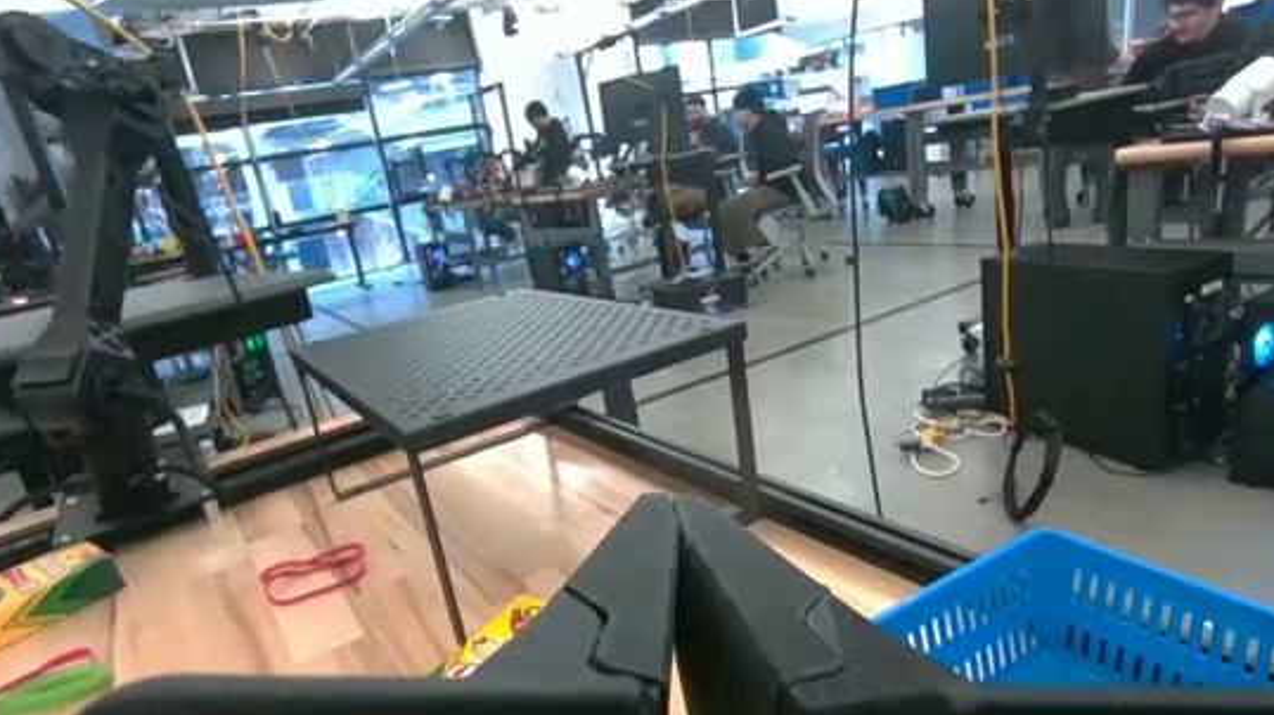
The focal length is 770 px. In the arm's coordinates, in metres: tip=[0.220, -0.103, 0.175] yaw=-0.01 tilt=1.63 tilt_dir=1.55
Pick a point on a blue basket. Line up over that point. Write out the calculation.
Blue basket: at (1054, 614)
Spot straight below the gripper: below the image
Gap right in the image ≈ 0.164 m
Gap up in the image ≈ 0.198 m
Image right, in the arm's axes = (cos(yaw), sin(yaw)) = (cos(-0.01), sin(-0.01)) = (1.000, -0.010)
Image up, in the arm's axes = (-sin(yaw), cos(yaw)) = (0.010, 1.000)
Move = gap right × image right + gap up × image up = 0.164 × (1.000, -0.010) + 0.198 × (0.010, 1.000) = (0.166, 0.196) m
Goal = tip + move = (0.220, -0.103) + (0.166, 0.196) = (0.386, 0.093) m
Length of the move = √(0.166² + 0.196²) = 0.257 m
Lined up already (within 0.02 m)? 0.257 ≥ 0.02, so no
